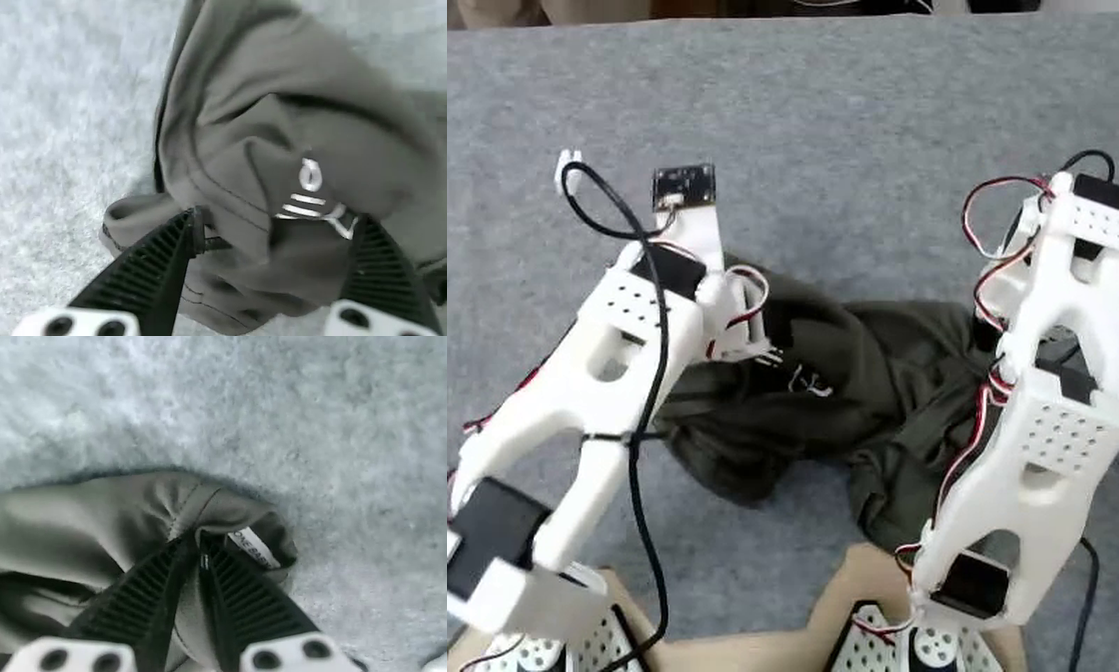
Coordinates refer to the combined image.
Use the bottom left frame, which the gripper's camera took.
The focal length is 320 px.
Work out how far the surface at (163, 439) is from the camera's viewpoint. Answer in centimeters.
About 11.1 cm.
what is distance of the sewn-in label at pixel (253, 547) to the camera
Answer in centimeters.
Its depth is about 12.9 cm.
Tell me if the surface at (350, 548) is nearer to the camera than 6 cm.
Nope.
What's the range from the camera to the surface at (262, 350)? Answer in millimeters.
Approximately 92 mm.
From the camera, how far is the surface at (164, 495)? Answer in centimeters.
Looks like 11.8 cm.
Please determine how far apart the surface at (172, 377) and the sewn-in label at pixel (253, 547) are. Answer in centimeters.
About 7.0 cm.
